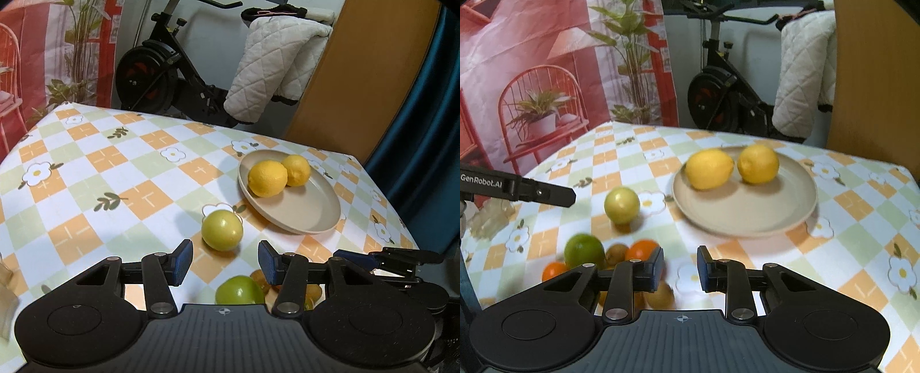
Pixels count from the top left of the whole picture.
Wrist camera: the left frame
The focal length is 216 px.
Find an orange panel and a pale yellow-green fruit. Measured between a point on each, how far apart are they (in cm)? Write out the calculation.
Orange panel: pixel (359, 72), depth ~ 48.6 cm
Pale yellow-green fruit: pixel (222, 230), depth ~ 22.9 cm
Difference in the image plane ~ 59.2 cm
Depth difference = 48.6 - 22.9 = 25.7 cm
Straight-line distance = sqrt(difference in the image plane**2 + depth difference**2) = sqrt(59.2**2 + 25.7**2) = 64.5 cm
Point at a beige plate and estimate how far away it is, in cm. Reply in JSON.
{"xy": [305, 212], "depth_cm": 34.2}
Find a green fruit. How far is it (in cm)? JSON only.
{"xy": [240, 291], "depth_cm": 17.8}
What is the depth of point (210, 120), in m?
1.120
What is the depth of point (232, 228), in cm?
23.3
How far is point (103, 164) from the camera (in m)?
0.297
